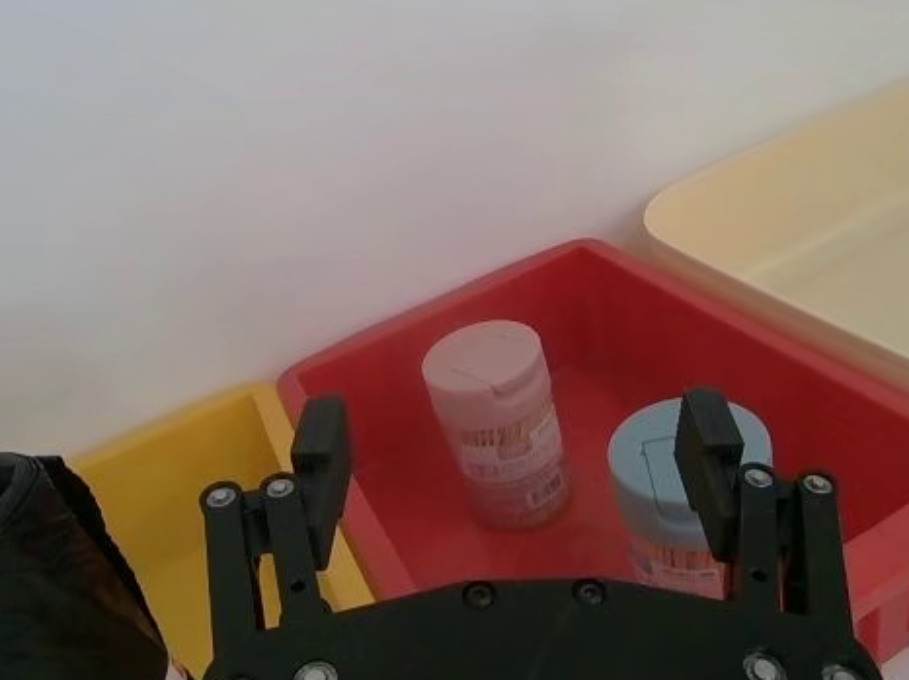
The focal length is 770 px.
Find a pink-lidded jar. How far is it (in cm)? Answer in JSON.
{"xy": [486, 377], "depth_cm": 29.6}
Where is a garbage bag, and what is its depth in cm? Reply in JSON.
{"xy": [18, 655], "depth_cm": 15.3}
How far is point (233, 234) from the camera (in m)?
0.354
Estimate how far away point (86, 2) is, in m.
0.307
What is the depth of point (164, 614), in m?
0.340
